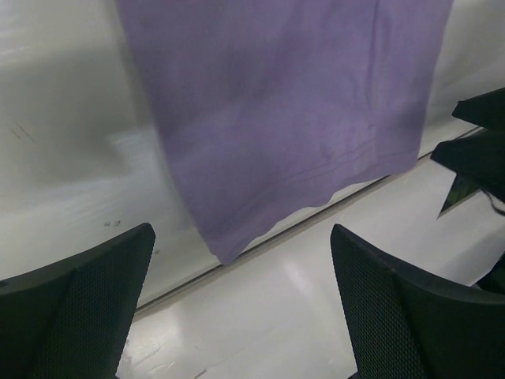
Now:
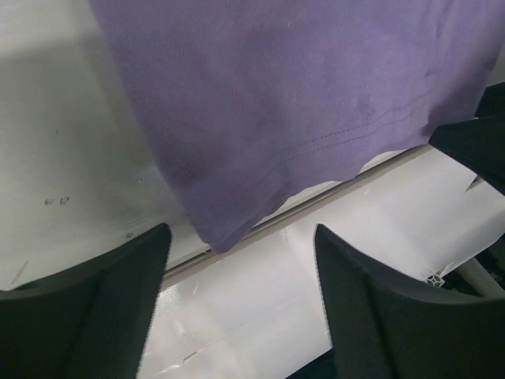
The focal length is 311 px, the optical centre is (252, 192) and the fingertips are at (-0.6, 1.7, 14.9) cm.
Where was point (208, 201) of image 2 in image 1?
[215, 224]
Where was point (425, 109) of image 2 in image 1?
[373, 151]
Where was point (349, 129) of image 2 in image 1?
[316, 168]
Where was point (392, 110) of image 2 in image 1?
[346, 153]
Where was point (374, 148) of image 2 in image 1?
[337, 180]
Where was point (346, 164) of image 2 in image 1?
[317, 193]
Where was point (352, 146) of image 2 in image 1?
[320, 179]
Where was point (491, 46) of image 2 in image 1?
[417, 104]
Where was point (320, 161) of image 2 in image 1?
[298, 191]
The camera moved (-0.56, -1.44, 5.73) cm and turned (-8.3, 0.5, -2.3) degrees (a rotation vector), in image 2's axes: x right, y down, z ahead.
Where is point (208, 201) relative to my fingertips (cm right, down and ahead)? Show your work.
Match in image 1: (215, 224)
Lens distortion: small
Corrected for the turn = (215, 224) rotated by (8.3, -0.5, 2.3) degrees = (212, 177)
Disparity in y = 177 − 201 = -24 px
Pixels from centre = 177 − 192 = -15 px
Depth = (focal length × move down − pixels from centre × move ahead) / disparity = (311 × (-1.44) − (-15) × 5.73) / (-24) = (-447.84 − (-85.95)) / (-24) = -361.89 / (-24) = 15.1 cm
Right of the camera = (x − centre x) × depth / focal length = (208 − 252) × 15.1 / 311 = -2.1 cm
Down from the camera = (y − centre y) × depth / focal length = (201 − 192) × 15.1 / 311 = 0.4 cm
From the fingertips = (right, down, depth) − fingertips = (-2.1, 0.4, 15.1) − (-0.6, 1.7, 14.9) = (-1.5, -1.3, 0.2) cm
If I closed now, would that point be between the fingertips? maybe
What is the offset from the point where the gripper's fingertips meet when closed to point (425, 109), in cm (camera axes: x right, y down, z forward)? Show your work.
Match in image 1: (373, 151)
Lens distortion: small
Corrected for the turn = (373, 151) rotated by (8.3, -0.5, 2.3) degrees = (376, 109)
Disparity in x = 376 − 425 = -49 px
Pixels from centre = 376 − 252 = 124 px
Depth = (focal length × move right − pixels from centre × move ahead) / disparity = (311 × (-0.56) − 124 × 5.73) / (-49) = (-174.16 − 710.52) / (-49) = -884.68 / (-49) = 18.1 cm
Right of the camera = (x − centre x) × depth / focal length = (425 − 252) × 18.1 / 311 = 10.1 cm
Down from the camera = (y − centre y) × depth / focal length = (109 − 192) × 18.1 / 311 = -4.8 cm
From the fingertips = (right, down, depth) − fingertips = (10.1, -4.8, 18.1) − (-0.6, 1.7, 14.9) = (10.7, -6.5, 3.2) cm
If I closed now, would that point be between the fingertips? no
